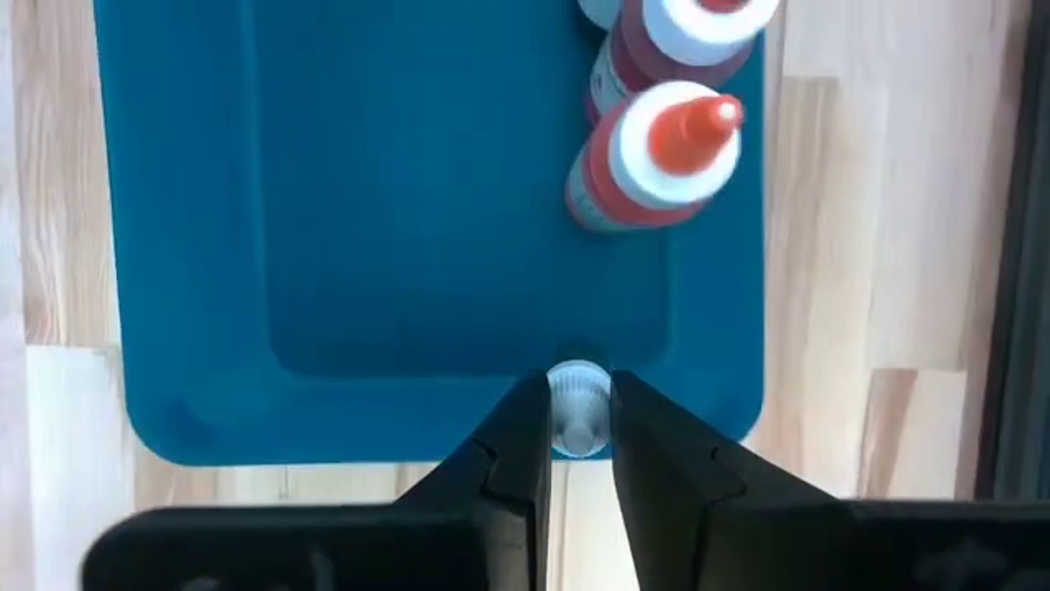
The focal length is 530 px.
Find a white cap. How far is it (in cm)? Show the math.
Location: (575, 404)
Opposite edges: (579, 360), (579, 458)
Apparent size = 458 - 360 = 98 px
Real size ≈ 2.0 cm
Distance = focal length · real size / apparent size = 530 · 2.0 / 98 = 10.8 cm
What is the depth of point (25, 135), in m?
0.212
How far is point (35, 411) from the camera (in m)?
0.222
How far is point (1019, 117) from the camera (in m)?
0.212
